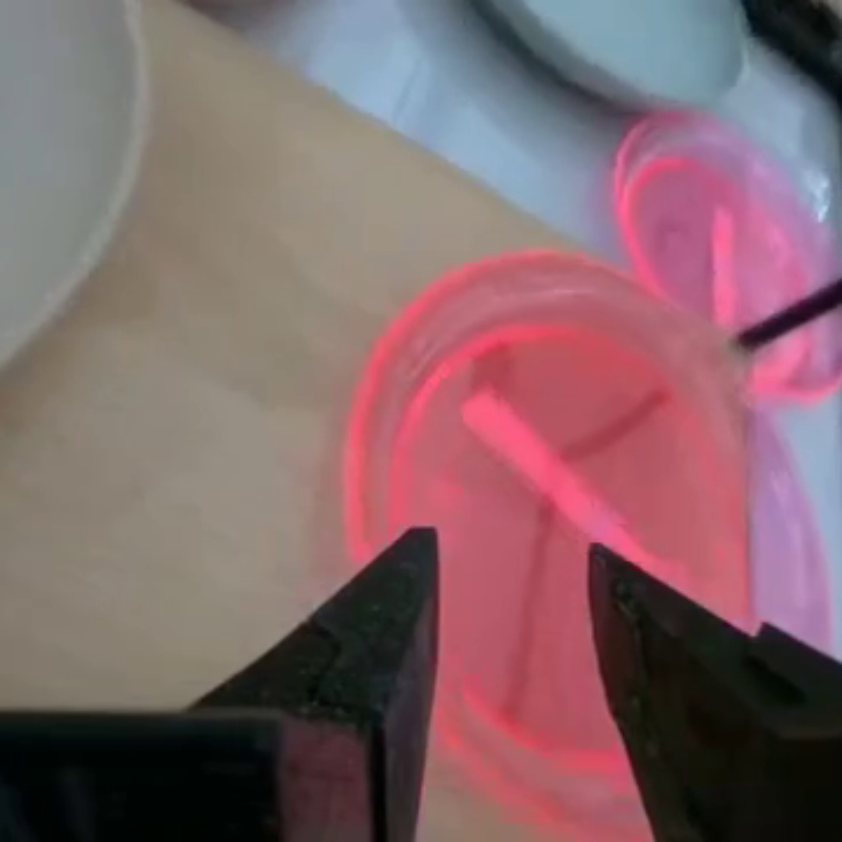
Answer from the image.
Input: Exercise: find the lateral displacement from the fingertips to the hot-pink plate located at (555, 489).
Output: 2.4 centimetres to the right
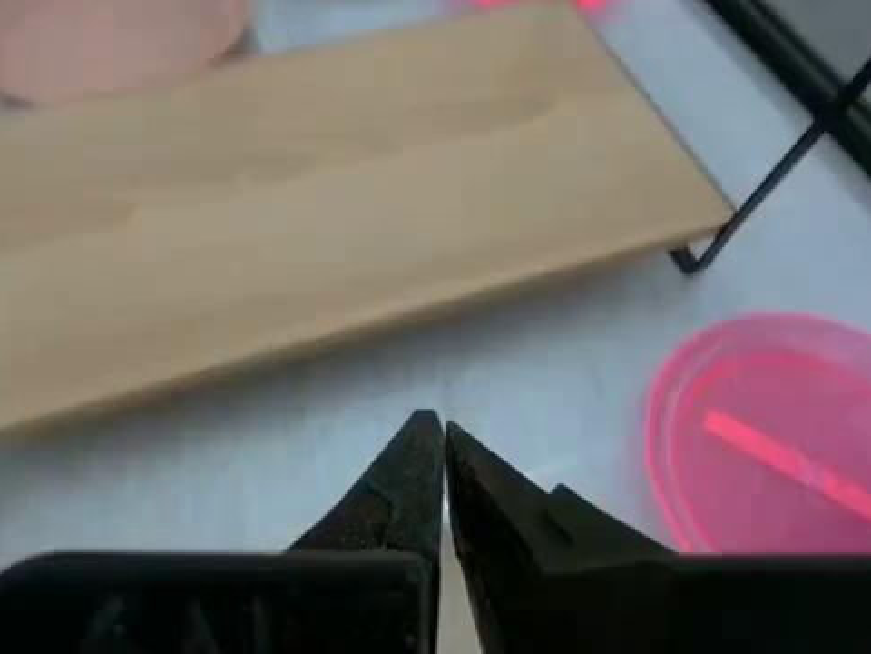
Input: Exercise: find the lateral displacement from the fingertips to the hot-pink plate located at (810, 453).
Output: 19.1 centimetres to the right
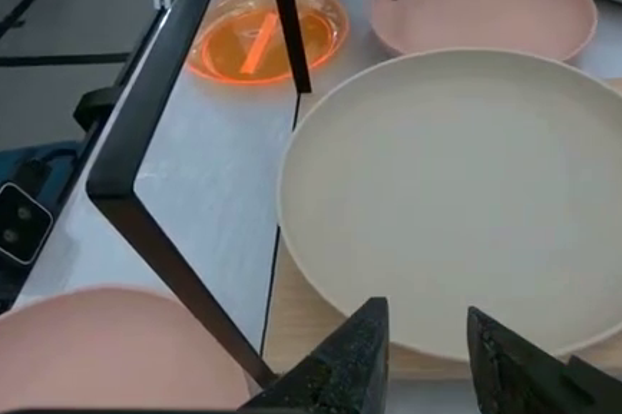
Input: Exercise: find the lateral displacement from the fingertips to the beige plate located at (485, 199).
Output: 5.0 centimetres to the right
